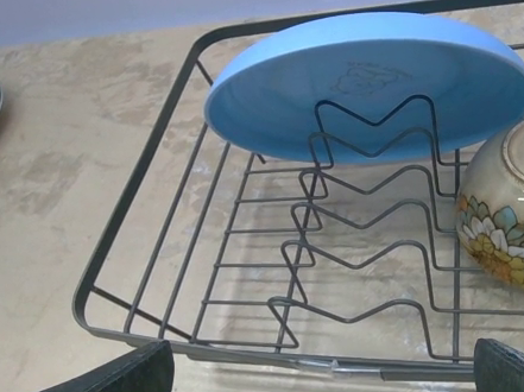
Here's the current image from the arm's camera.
With respect to the gripper tips, the lateral displacement of the blue plate @ (354, 59) is 2.1 centimeters right.
In the gripper's forward direction, the gap from the tips to the rack @ (323, 276) measures 17.0 centimeters.
